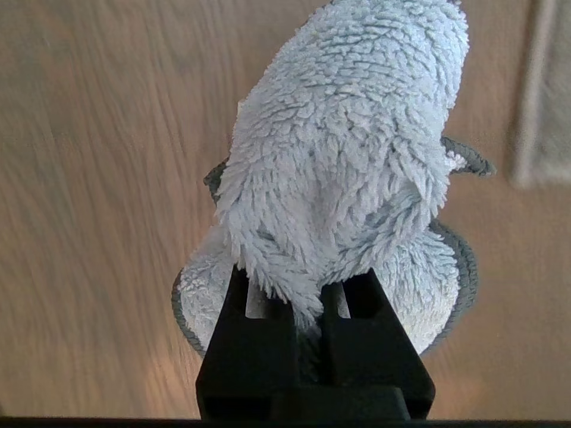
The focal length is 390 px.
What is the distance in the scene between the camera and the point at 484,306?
297 millimetres

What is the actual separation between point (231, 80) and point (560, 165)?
0.205m

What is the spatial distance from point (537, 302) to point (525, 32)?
191 millimetres

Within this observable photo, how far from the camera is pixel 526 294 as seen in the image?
0.294 m

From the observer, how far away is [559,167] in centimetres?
24.8

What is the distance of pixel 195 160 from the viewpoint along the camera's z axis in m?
0.233

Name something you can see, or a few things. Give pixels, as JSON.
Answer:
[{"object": "cloth", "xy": [343, 148]}]

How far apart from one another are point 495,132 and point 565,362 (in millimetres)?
212

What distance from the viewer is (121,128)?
0.223m

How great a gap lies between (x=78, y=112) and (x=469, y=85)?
0.224 m

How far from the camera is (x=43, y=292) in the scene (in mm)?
265

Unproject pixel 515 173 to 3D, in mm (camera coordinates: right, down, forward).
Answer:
(142, -25, 251)

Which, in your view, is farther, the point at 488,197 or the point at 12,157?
the point at 488,197

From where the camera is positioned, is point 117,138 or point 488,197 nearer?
point 117,138

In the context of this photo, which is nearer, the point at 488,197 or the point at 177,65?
the point at 177,65

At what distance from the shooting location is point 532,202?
261mm

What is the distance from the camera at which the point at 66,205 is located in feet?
0.788

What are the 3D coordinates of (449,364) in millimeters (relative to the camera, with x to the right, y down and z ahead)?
(131, 122, 320)
